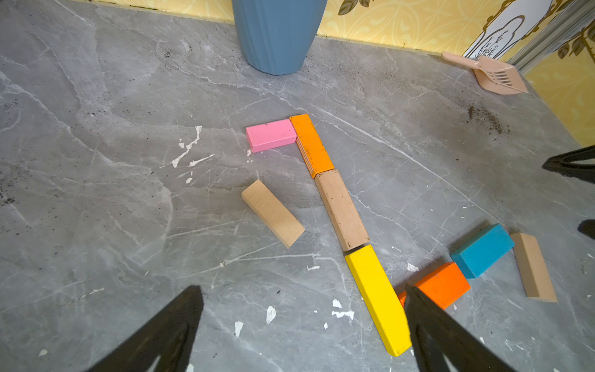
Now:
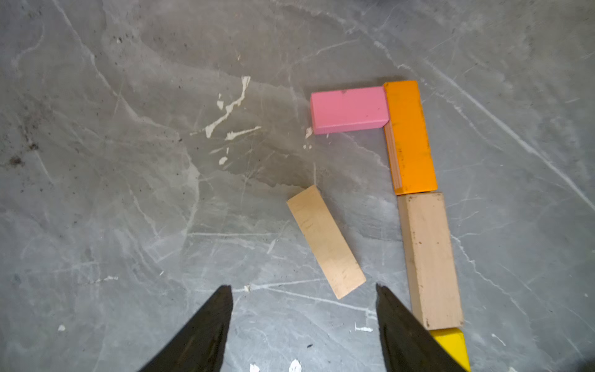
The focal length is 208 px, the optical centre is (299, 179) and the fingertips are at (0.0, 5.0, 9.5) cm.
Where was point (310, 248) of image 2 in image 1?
[265, 223]
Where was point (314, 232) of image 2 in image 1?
[264, 207]
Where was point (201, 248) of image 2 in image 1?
[179, 245]
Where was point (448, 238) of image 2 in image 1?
[347, 192]
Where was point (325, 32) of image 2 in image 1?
[248, 95]
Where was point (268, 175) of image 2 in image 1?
[225, 183]
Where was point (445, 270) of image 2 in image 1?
[350, 210]
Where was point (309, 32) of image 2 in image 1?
[238, 97]
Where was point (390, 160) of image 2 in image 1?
[304, 158]
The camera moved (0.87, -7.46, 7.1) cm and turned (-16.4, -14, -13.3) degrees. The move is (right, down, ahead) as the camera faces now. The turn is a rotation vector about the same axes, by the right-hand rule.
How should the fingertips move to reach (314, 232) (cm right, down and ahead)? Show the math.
Match in image 1: (264, 207)
Lens distortion: small
Without the rotation = (264, 207) rotated by (16.4, 14, 13.3) degrees = (317, 144)
Shift in y = 144 - 232 = -88 px
Pixels from centre = 144 - 179 = -35 px
Depth = (focal length · move down - pixels from centre · move ahead) / shift = (208 · (-7.46) - (-35) · 7.1) / (-88) = (-1551.68 - (-248.5)) / (-88) = -1303.18 / (-88) = 14.8 cm
Right of the camera ≈ 1.1 cm
Down from the camera ≈ 3.5 cm
Offset = (right, down, depth) - fingertips = (1.1, 3.5, 14.8) - (0.0, 5.0, 9.5) = (1.1, -1.5, 5.3) cm
Would the fingertips close on that exact spot? no
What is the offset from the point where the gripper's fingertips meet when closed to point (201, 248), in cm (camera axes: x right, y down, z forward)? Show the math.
Match in image 1: (179, 245)
Lens distortion: small
Without the rotation = (179, 245) rotated by (16.4, 14, 13.3) degrees = (238, 160)
Shift in y = 160 - 248 = -88 px
Pixels from centre = 160 - 179 = -19 px
Depth = (focal length · move down - pixels from centre · move ahead) / shift = (208 · (-7.46) - (-19) · 7.1) / (-88) = (-1551.68 - (-134.9)) / (-88) = -1416.78 / (-88) = 16.1 cm
Right of the camera ≈ -7.6 cm
Down from the camera ≈ 5.0 cm
Offset = (right, down, depth) - fingertips = (-7.6, 5.0, 16.1) - (0.0, 5.0, 9.5) = (-7.6, 0.0, 6.6) cm
Would the fingertips close on that exact spot? no
